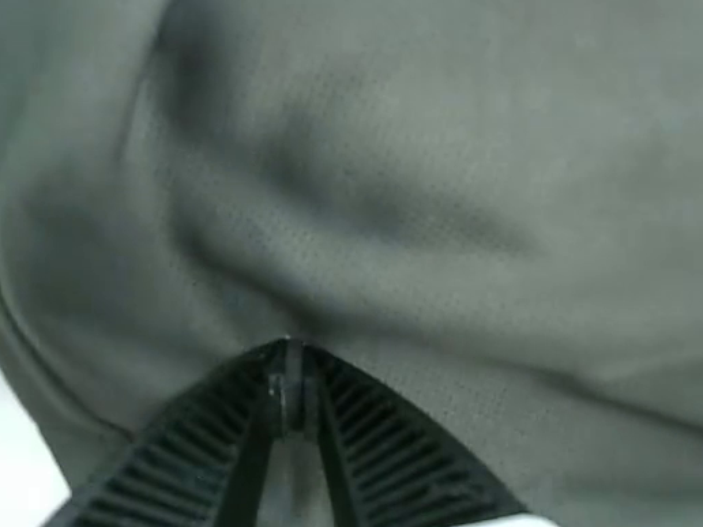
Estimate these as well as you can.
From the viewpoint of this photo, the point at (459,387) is 129 millimetres away.
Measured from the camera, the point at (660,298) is 125 millimetres away.
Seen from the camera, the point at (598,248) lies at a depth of 119 millimetres.
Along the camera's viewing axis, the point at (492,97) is 108 millimetres out.
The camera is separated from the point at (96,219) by 109 millimetres.
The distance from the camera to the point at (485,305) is 118 millimetres.
